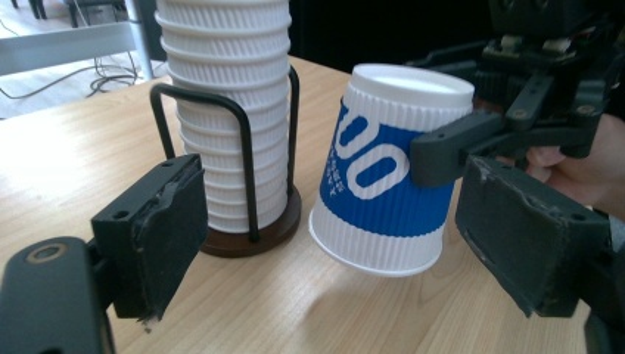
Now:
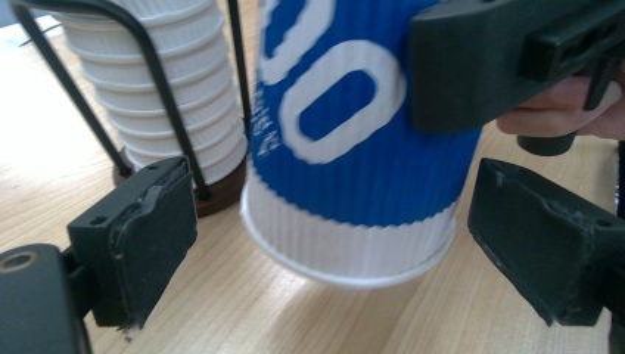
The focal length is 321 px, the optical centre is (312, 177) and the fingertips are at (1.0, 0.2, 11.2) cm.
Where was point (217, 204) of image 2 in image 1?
[263, 247]
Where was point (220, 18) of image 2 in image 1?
[286, 107]
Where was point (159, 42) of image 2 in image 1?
[251, 123]
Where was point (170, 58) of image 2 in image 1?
[254, 133]
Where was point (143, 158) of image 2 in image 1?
[216, 206]
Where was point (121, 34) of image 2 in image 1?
[226, 117]
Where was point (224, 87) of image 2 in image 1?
[281, 156]
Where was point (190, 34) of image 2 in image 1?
[269, 119]
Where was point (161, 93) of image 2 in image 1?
[244, 157]
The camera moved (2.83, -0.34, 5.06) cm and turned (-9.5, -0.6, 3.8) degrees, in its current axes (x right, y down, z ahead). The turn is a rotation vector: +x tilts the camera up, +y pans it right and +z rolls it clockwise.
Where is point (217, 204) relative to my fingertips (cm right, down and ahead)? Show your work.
In image 1: (263, 247)
Lens distortion: small
With the camera's turn undone = (263, 247) rotated by (9.5, 0.6, -3.8) degrees = (270, 196)
Shift in x = 270 − 217 = 53 px
Pixels from centre = 270 − 312 = -42 px
Depth = (focal length × move right − pixels from centre × move ahead) ÷ shift = (321 × 2.83 − (-42) × 5.06) ÷ 53 = (908.43 − (-212.52)) ÷ 53 = 1120.95 ÷ 53 = 21.2 cm
Right of the camera = (x − centre x) × depth ÷ focal length = (217 − 312) × 21.2 ÷ 321 = -6.3 cm
Down from the camera = (y − centre y) × depth ÷ focal length = (204 − 177) × 21.2 ÷ 321 = 1.8 cm
From the fingertips = (right, down, depth) − fingertips = (-6.3, 1.8, 21.2) − (1.0, 0.2, 11.2) = (-7.3, 1.6, 10.0) cm
Between the fingers? no
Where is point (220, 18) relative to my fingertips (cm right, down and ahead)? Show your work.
In image 1: (286, 107)
Lens distortion: small
With the camera's turn undone = (286, 107) rotated by (9.5, 0.6, -3.8) degrees = (281, 51)
Shift in x = 281 − 220 = 61 px
Pixels from centre = 281 − 312 = -31 px
Depth = (focal length × move right − pixels from centre × move ahead) ÷ shift = (321 × 2.83 − (-31) × 5.06) ÷ 61 = (908.43 − (-156.86)) ÷ 61 = 1065.29 ÷ 61 = 17.5 cm
Right of the camera = (x − centre x) × depth ÷ focal length = (220 − 312) × 17.5 ÷ 321 = -5.0 cm
Down from the camera = (y − centre y) × depth ÷ focal length = (18 − 177) × 17.5 ÷ 321 = -8.7 cm
From the fingertips = (right, down, depth) − fingertips = (-5.0, -8.7, 17.5) − (1.0, 0.2, 11.2) = (-6.0, -8.9, 6.3) cm
Between the fingers? no
